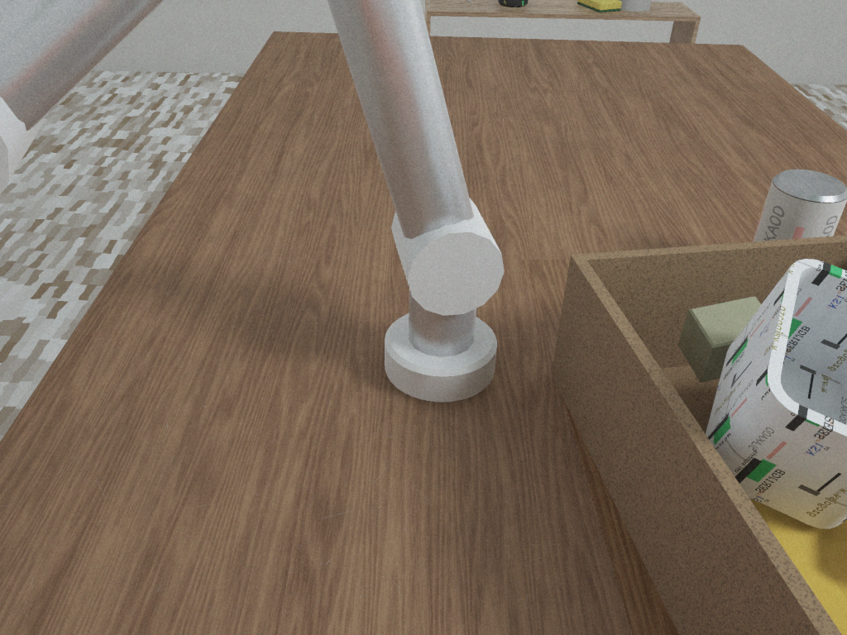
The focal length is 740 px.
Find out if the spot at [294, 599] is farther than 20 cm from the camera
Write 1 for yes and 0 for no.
1
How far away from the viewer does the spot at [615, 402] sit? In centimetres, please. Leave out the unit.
51.0
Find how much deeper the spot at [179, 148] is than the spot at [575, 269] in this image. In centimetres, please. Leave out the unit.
245.6
